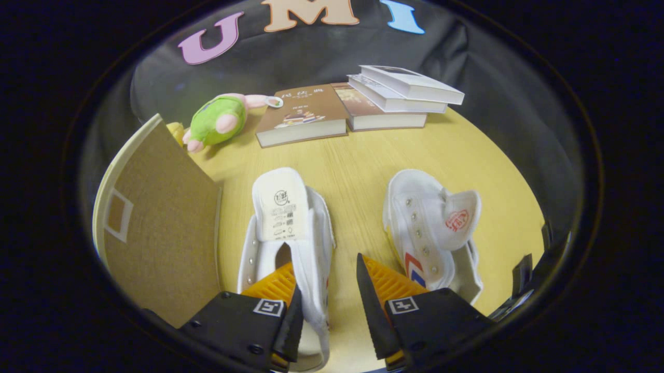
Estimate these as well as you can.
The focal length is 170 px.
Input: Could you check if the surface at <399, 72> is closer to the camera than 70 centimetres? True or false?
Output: true
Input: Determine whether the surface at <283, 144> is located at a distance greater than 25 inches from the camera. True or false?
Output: false
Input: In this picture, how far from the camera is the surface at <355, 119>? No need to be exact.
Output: 29 centimetres.
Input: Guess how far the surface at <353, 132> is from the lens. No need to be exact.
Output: Maybe 30 centimetres.
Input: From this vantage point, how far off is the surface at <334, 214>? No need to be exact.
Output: It's about 21 centimetres away.
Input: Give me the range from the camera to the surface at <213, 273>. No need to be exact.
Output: Its depth is about 15 centimetres.
